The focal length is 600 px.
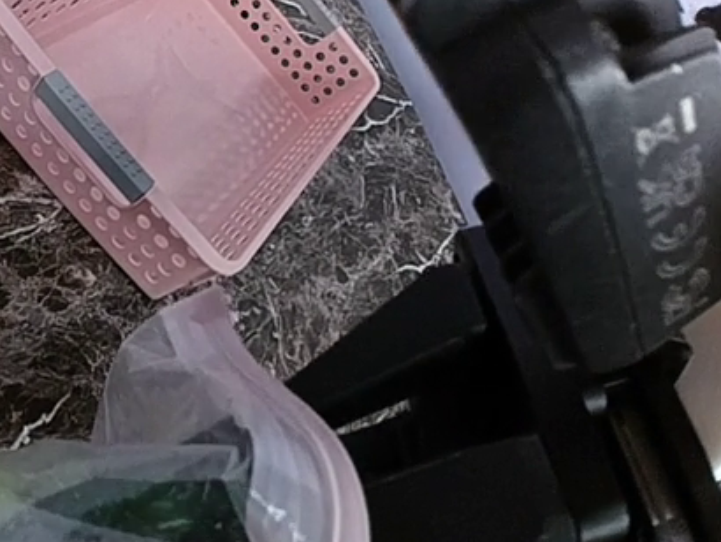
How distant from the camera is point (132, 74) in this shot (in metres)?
0.41

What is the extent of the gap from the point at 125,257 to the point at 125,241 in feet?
0.05

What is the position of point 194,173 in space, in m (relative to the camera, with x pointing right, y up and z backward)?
(-0.120, 0.072, -0.423)

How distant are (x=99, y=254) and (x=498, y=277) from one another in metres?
0.29

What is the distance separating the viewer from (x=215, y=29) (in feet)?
1.64

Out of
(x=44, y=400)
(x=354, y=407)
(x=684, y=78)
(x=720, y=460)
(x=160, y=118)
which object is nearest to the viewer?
(x=684, y=78)

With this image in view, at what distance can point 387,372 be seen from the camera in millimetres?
110

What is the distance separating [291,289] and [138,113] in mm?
177

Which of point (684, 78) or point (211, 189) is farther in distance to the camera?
point (211, 189)

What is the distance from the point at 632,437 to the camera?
95 millimetres

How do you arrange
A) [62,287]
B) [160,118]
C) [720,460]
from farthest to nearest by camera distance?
[160,118] > [62,287] > [720,460]

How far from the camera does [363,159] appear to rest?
24.27 inches

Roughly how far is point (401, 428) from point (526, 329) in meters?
0.04

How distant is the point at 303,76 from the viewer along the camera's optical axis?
0.53 m

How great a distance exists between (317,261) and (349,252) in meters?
0.05

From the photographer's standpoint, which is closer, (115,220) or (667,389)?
(667,389)

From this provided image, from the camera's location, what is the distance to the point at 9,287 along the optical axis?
29.0 cm

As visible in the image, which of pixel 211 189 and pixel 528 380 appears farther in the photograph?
pixel 211 189

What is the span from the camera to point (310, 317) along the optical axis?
1.542 feet

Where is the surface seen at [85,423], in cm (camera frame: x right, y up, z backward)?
(-15.0, -8.2, -29.8)

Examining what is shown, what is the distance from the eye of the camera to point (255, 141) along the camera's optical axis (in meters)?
0.49

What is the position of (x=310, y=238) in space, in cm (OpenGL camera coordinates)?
(-4.2, 2.7, -50.4)

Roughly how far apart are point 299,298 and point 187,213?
11.4cm
